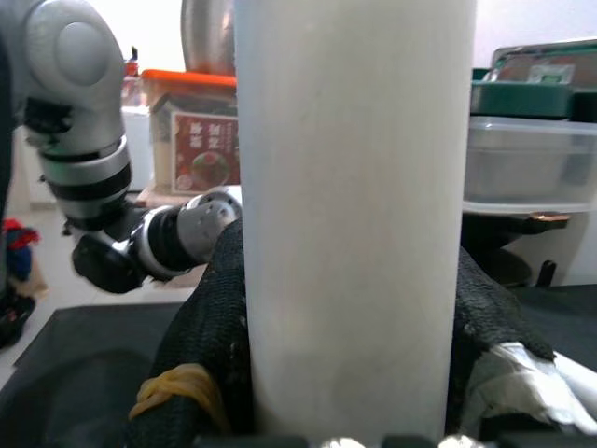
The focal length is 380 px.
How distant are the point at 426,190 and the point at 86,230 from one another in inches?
14.86

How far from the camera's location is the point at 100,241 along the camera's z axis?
357 mm

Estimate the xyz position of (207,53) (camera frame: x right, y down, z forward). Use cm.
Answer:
(-20.2, -37.6, 85.2)

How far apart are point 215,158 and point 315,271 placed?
81.4 centimetres

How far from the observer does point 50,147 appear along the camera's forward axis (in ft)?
0.95

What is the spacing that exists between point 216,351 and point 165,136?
83.2 cm

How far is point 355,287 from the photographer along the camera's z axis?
5.4 centimetres

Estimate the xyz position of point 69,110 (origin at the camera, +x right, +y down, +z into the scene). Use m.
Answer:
(-0.165, -0.079, 0.272)

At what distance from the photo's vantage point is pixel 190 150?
0.82 meters

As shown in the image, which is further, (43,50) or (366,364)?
(43,50)

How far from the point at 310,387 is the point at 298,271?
1.8 cm

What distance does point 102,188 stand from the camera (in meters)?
0.33

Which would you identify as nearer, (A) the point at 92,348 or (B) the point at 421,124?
(B) the point at 421,124

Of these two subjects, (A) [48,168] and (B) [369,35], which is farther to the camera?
(A) [48,168]

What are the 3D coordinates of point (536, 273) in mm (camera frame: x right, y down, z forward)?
(453, 101, 706)

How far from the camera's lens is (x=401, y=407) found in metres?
0.06

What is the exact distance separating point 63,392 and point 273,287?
35.2cm

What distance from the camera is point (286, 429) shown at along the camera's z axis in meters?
0.06

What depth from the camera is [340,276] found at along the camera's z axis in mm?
54

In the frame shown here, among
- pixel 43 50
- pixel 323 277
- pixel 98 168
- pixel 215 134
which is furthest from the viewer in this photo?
pixel 215 134

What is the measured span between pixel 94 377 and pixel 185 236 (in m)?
0.15

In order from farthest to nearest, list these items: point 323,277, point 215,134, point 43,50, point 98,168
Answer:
point 215,134 → point 98,168 → point 43,50 → point 323,277

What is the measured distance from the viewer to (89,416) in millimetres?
293
